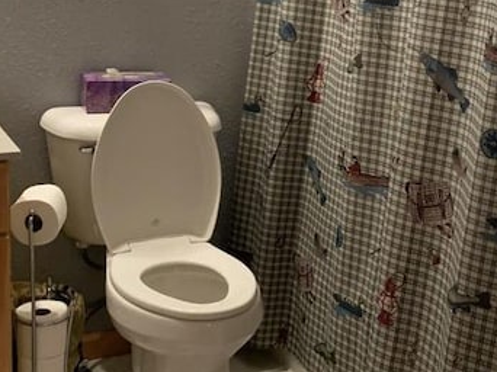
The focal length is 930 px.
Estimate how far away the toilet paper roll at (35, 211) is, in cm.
231.1
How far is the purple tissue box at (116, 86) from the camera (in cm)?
268.2
